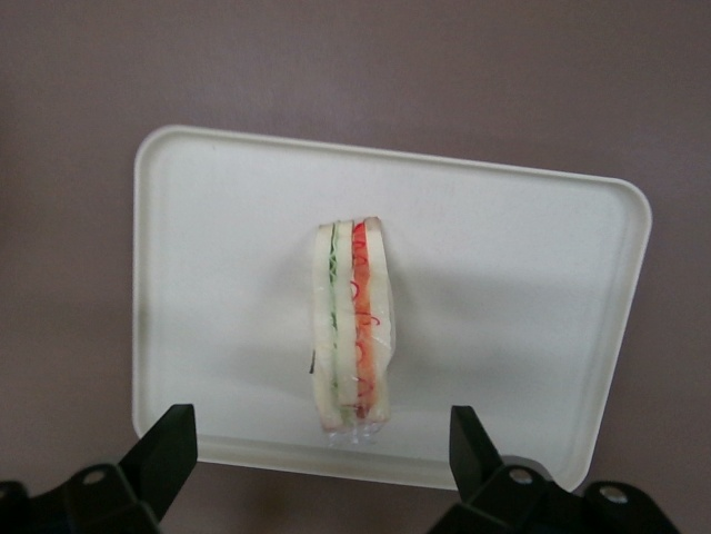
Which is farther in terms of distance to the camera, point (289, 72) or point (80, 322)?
point (80, 322)

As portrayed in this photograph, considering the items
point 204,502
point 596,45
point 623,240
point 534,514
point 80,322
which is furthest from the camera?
point 204,502

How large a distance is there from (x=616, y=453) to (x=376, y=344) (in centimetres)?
23.6

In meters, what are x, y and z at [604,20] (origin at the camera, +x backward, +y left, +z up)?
(-0.293, -0.169, 0.173)

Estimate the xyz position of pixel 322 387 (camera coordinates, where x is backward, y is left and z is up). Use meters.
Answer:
(-0.307, 0.026, -0.082)

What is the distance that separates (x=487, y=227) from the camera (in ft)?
1.059

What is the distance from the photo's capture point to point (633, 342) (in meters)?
0.340

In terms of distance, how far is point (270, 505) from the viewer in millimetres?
378

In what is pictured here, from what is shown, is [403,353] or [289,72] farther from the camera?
[403,353]

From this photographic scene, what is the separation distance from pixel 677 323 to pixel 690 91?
6.72 inches

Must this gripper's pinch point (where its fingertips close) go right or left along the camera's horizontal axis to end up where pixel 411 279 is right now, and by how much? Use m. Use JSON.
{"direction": "right", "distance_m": 0.053}

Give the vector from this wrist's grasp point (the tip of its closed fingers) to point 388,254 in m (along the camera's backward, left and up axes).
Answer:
(-0.164, -0.035, 0.067)

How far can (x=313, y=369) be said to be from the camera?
31.7 cm

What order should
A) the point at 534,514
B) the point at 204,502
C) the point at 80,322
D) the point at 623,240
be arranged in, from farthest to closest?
1. the point at 204,502
2. the point at 80,322
3. the point at 623,240
4. the point at 534,514

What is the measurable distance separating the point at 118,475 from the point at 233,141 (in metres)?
0.257

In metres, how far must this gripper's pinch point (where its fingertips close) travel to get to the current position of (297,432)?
0.217

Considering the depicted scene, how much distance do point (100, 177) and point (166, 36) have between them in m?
0.114

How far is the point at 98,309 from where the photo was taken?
1.131ft

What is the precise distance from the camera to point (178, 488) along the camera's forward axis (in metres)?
0.134

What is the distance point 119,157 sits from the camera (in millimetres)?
320

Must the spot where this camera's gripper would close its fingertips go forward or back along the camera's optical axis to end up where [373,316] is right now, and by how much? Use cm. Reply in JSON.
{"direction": "forward", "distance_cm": 13.7}

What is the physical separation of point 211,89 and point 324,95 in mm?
82

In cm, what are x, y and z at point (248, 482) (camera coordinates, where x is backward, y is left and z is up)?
(-37.4, 9.6, -18.3)

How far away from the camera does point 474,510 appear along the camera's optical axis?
8.7cm

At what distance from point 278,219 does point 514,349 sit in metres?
0.211

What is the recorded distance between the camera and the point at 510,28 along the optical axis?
11.64 inches

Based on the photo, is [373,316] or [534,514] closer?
[534,514]
